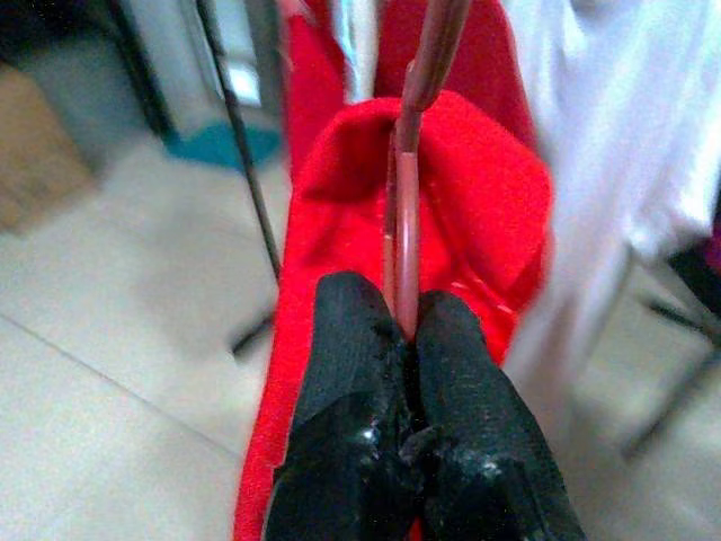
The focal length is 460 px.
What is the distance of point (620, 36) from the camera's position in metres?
0.40

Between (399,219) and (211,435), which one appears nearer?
(399,219)

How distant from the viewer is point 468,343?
0.239 feet

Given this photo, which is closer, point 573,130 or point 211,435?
point 573,130

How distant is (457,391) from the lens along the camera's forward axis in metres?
0.06

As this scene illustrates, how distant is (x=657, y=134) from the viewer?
37.7 cm

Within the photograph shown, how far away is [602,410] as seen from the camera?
904 mm

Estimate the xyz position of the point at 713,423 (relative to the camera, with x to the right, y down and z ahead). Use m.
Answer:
(0.677, 0.302, 0.872)

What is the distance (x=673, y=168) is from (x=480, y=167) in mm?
334

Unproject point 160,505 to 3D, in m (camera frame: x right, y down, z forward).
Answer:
(-0.356, 0.427, 0.808)

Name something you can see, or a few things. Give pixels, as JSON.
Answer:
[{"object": "pink hanger", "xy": [407, 170]}]

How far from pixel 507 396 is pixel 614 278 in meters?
0.47

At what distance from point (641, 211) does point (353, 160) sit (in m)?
0.38

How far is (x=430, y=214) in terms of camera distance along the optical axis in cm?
13.5

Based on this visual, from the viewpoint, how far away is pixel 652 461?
83.8cm

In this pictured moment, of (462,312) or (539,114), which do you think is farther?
(539,114)

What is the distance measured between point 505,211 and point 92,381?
3.757ft

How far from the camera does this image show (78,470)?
0.87 meters
